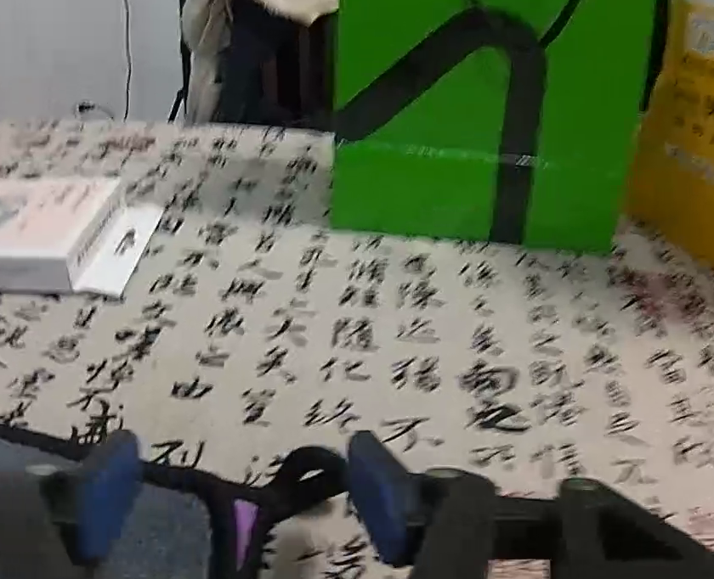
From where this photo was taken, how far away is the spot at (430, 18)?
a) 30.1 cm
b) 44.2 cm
a
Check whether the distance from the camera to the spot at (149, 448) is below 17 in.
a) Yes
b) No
a
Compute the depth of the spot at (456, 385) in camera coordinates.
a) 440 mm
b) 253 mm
b
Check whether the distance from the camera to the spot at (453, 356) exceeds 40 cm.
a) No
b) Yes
a
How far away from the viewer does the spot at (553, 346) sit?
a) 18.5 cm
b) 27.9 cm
b
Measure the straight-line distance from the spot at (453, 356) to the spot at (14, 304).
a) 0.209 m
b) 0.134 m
a
